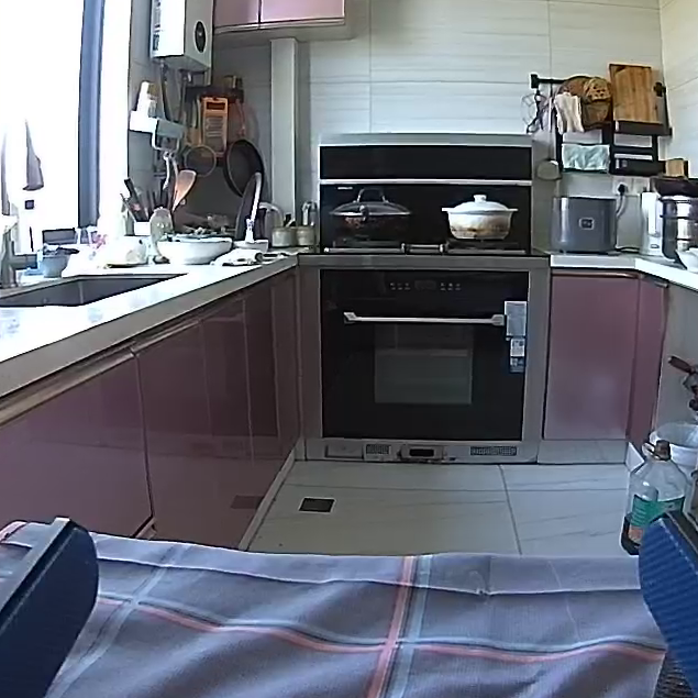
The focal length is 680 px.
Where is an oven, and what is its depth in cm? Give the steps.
Position in the image: (425, 361)
Edges: (307, 356), (544, 359)
Size in pixels = √((544 − 307)² + (359 − 356)²) = 237 px
True size ≈ 87.7 cm
Depth = focal length × true size / size in pixels = 680 × 87.7 / 237 = 251.6 cm
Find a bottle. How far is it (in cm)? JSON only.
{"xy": [657, 485], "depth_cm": 174.7}
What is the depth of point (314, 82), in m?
2.898
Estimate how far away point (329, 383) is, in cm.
254.4
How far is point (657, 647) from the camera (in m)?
0.337
